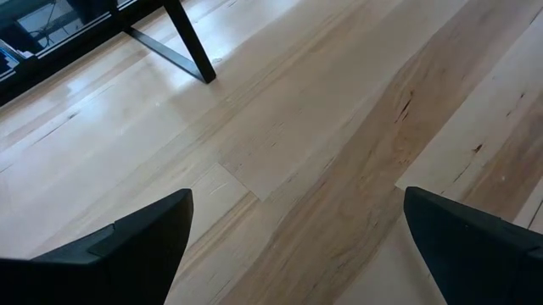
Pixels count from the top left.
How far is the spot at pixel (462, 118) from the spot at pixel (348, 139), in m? 0.061 meters
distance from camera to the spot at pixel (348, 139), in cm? 15.7 centimeters
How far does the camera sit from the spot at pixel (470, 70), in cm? 16.4 centimeters
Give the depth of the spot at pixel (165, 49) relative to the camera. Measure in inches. 11.0 inches
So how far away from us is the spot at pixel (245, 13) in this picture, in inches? 11.1 inches
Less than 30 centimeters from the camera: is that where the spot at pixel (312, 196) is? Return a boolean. True
